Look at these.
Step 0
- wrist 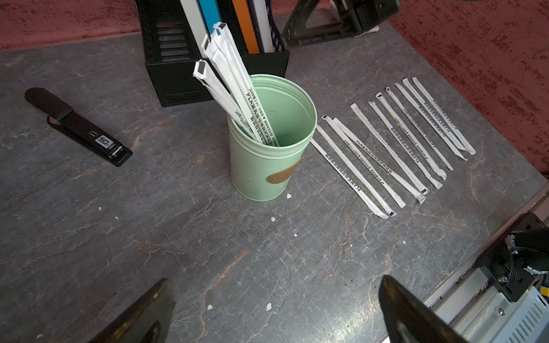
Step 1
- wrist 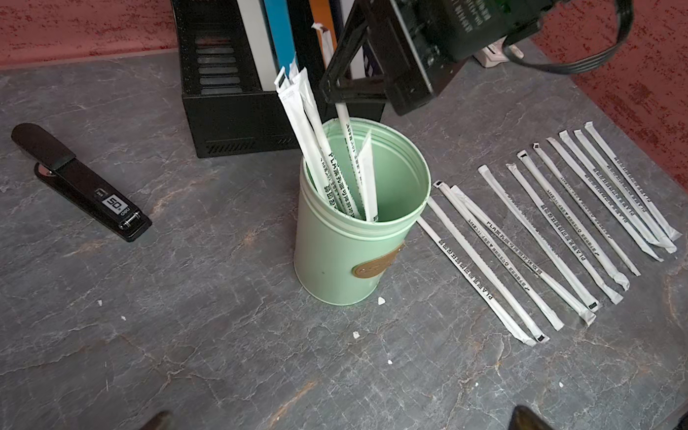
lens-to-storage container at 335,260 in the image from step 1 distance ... 287 mm
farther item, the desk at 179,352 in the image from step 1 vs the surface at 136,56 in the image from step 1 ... the surface at 136,56 in the image from step 1
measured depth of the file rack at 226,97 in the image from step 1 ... 383 mm
